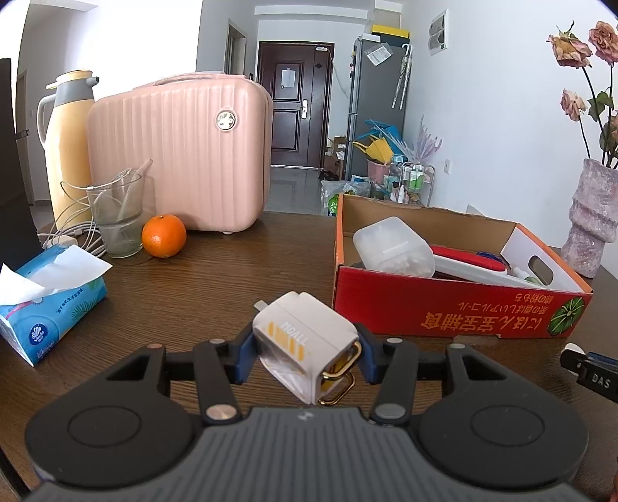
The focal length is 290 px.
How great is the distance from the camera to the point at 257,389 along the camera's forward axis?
0.20 meters

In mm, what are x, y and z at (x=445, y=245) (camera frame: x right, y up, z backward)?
(230, 20, -445)

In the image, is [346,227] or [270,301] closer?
[270,301]

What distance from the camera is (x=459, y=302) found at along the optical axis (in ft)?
0.77

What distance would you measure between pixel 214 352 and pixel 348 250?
0.34m

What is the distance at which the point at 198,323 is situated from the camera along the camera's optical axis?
10.29 inches

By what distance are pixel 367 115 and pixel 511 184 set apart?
6.576 feet

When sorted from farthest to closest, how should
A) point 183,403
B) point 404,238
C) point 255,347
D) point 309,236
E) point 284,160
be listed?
1. point 284,160
2. point 309,236
3. point 404,238
4. point 183,403
5. point 255,347

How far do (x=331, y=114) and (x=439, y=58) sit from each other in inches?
107.05

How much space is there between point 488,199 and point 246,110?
4.137ft

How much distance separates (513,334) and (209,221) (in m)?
0.43

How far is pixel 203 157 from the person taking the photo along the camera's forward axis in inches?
14.27

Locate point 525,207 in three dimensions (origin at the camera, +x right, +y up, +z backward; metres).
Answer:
(0.856, 0.195, -0.886)

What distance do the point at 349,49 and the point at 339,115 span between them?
3.710 feet

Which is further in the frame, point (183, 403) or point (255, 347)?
point (183, 403)

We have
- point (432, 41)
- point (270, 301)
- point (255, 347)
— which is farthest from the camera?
point (432, 41)

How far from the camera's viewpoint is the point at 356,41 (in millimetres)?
2253

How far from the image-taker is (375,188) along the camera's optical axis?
96.53 inches

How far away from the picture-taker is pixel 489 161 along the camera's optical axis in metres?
1.14

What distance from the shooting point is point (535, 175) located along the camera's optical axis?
80.7 cm

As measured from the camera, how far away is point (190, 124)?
337 millimetres

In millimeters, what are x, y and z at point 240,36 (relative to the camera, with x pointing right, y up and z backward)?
(-895, 2961, -2965)

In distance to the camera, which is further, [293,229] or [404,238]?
[293,229]
